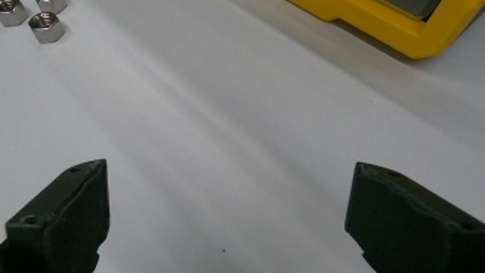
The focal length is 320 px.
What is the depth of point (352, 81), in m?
0.21
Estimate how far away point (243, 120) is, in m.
0.20
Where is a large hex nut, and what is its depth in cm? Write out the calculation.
Position in the image: (45, 24)
Endpoints: (38, 14), (55, 40)
Size in pixels = sqrt((55 - 38)^2 + (40 - 14)^2) = 31 px
Real size ≈ 2.4 cm
Depth = focal length * real size / size in pixels = 320 * 2.4 / 31 = 24.8 cm
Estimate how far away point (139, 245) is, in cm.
16.4
